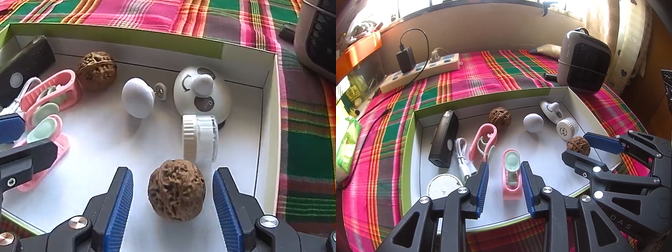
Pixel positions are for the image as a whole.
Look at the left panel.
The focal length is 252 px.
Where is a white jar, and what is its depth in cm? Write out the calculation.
Position in the image: (198, 137)
Edges: (183, 142), (217, 141)
Size in pixels = √((217 - 183)² + (142 - 141)²) = 34 px
Physical size ≈ 1.8 cm
Distance from the camera = focal length × physical size / size in pixels = 252 × 1.8 / 34 = 13.3 cm
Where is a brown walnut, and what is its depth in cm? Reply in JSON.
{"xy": [176, 194], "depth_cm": 10.9}
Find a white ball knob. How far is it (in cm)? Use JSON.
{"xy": [137, 96], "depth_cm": 15.1}
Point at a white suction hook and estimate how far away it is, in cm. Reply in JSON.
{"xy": [200, 92], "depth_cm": 15.0}
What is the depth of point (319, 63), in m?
0.175
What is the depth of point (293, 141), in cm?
15.3
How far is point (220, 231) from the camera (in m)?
0.118
